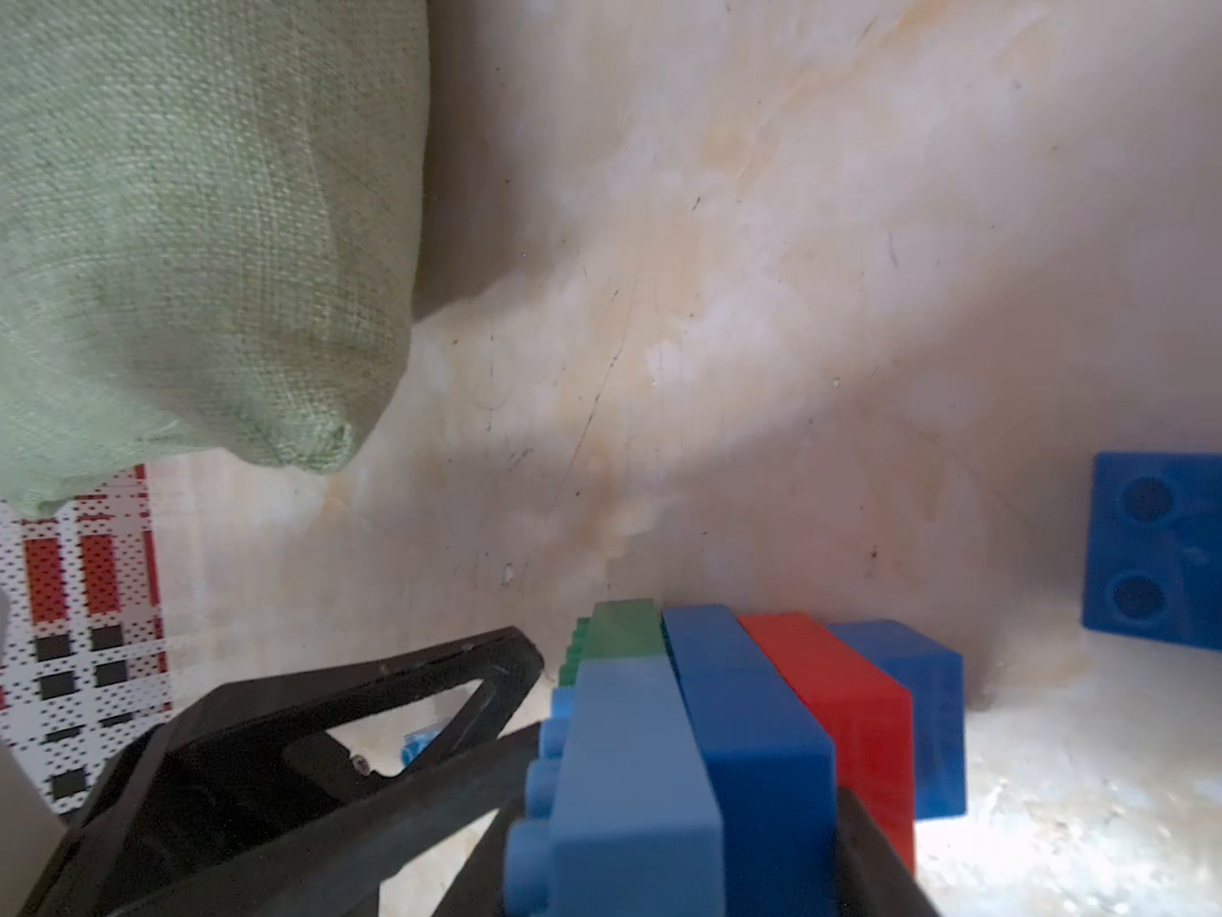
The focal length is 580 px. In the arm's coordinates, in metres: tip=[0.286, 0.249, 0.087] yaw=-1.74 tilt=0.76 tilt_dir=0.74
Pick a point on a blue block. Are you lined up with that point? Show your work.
Blue block: at (758, 744)
Where the gripper would land if it went straight down: (852, 704)
Gap right in the picture ≈ 0.016 m, ignoring height (the point only appears left of the landing spot because of the viewpoint)
Gap up in the picture ≈ 0.020 m, ignoring height (the point only appears below the landing spot because of the viewpoint)
Picture right, in the arm's axes = (cos(yaw), sin(yaw)) = (cos(-1.74), sin(-1.74)) = (-0.168, -0.986)
Picture up, in the arm's axes = (-sin(yaw), cos(yaw)) = (0.986, -0.168)
Move = gap right × picture right + gap up × picture up = 0.016 × (-0.168, -0.986) + 0.020 × (0.986, -0.168) = (0.017, -0.019) m
Goal = tip + move = (0.286, 0.249) + (0.017, -0.019) = (0.303, 0.230) m
Length of the move = √(0.017² + (-0.019)²) = 0.025 m
Lined up (within 0.02 m)? 0.025 ≥ 0.02, so no
